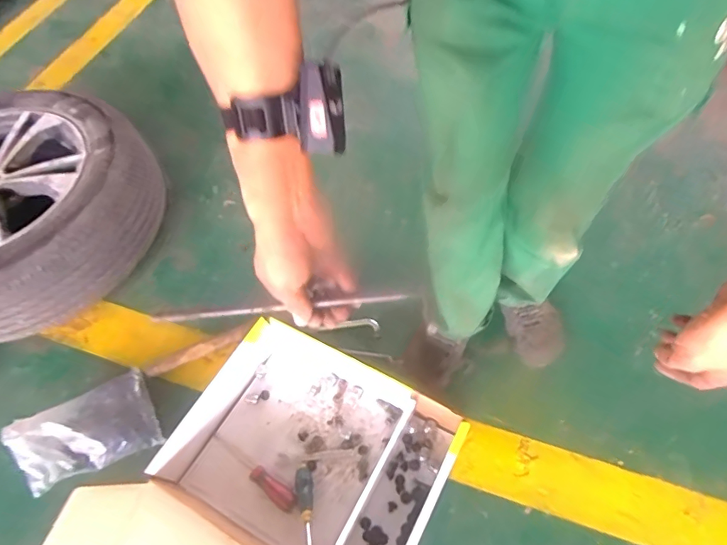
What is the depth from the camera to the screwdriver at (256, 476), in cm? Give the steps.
Edge pixels: (215, 436), (291, 512)
Real size across the view ≈ 19.5 cm
Apparent size = √((291 - 215)² + (512 - 436)²) = 107 px
Focal length ≈ 470 px
Distance = focal length × real size / apparent size = 470 × 19.5 / 107 = 85.7 cm
